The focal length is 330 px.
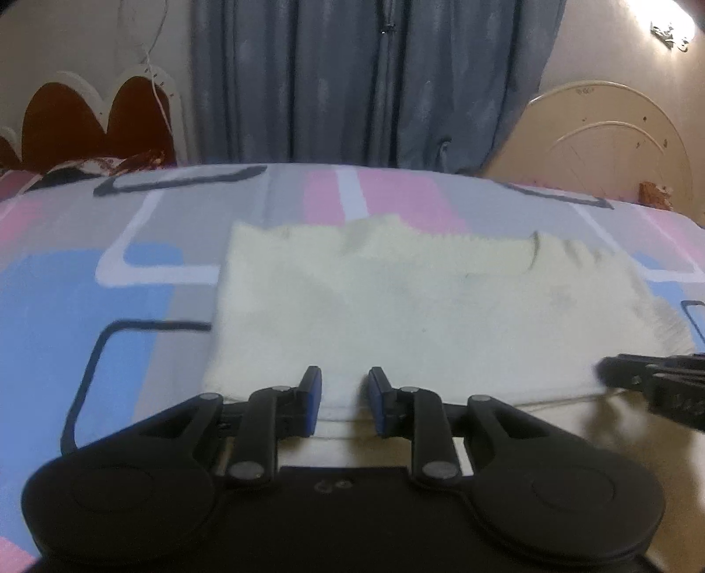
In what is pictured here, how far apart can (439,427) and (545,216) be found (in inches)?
14.48

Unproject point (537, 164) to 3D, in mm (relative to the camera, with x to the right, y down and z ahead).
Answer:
(848, -591, 1161)

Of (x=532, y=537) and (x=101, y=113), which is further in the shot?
(x=101, y=113)

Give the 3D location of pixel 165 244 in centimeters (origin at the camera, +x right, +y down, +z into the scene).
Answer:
(-15.7, -4.9, 25.6)

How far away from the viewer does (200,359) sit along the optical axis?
6.90 inches

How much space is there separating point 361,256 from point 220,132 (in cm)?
110.1

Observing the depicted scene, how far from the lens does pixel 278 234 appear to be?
0.837 ft

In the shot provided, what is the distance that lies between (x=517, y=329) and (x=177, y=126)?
4.374 feet

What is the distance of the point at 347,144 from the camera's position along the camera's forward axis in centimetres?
114.4

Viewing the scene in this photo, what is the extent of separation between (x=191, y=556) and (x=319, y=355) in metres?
0.138

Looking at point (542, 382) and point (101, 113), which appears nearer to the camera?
point (542, 382)

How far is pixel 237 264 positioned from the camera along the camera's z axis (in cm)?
21.5

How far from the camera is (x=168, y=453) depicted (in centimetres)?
6.1

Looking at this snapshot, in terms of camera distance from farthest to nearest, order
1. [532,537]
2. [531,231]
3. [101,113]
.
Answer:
1. [101,113]
2. [531,231]
3. [532,537]

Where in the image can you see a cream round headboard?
(617, 146)

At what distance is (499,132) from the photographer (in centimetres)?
101.1

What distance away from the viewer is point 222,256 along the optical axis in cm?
24.6

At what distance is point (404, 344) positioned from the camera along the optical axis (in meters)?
0.183

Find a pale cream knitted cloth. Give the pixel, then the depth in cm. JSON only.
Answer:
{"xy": [397, 309], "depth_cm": 20.5}
